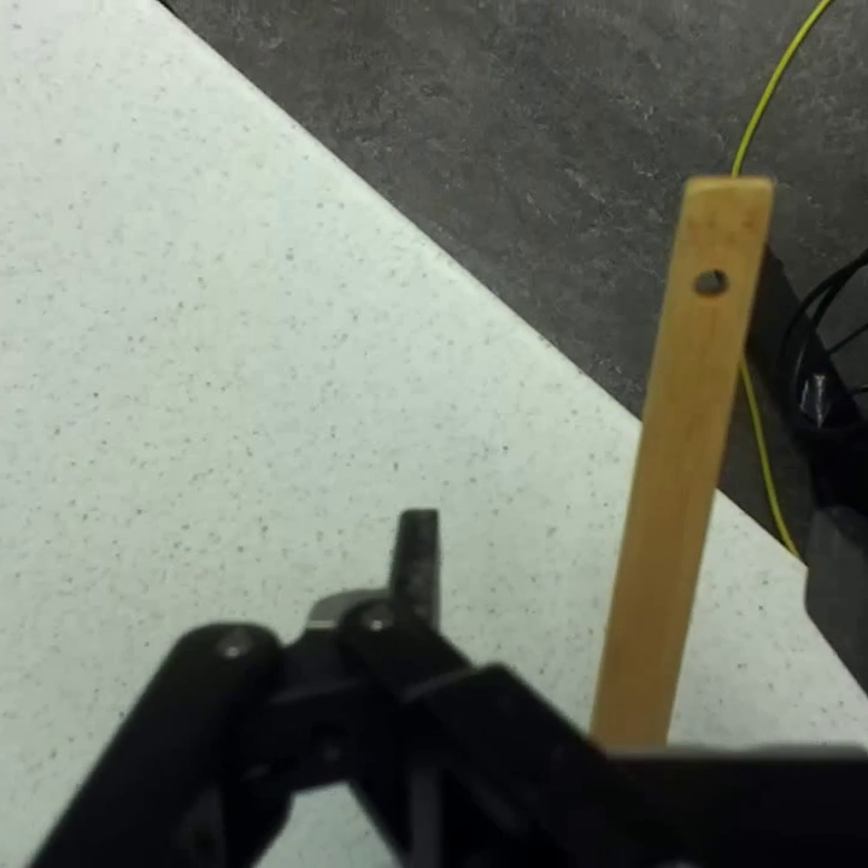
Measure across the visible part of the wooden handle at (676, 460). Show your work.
Physical size: about 1.2 cm
Opposite edges: (638, 453), (720, 470)
Apparent size = sqrt((720 - 638)^2 + (470 - 453)^2) = 84 px
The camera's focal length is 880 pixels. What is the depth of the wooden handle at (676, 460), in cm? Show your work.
Depth = focal length * physical size / apparent size = 880 * 1.2 / 84 = 12.6 cm
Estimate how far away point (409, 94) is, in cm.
115.4
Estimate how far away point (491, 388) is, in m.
0.290
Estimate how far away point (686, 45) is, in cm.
111.9
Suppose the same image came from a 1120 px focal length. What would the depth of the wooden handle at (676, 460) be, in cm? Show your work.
Depth = focal length * physical size / apparent size = 1120 * 1.2 / 84 = 16.0 cm
